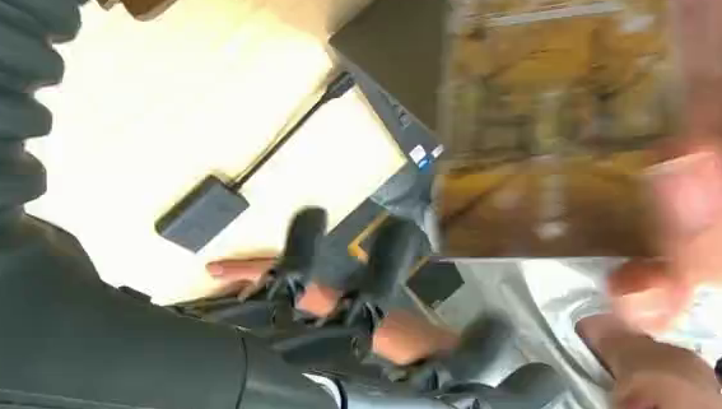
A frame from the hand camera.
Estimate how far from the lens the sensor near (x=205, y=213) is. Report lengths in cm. 49.7cm
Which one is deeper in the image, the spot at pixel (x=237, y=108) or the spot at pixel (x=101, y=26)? the spot at pixel (x=237, y=108)
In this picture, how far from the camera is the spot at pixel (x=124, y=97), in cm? 40.4cm
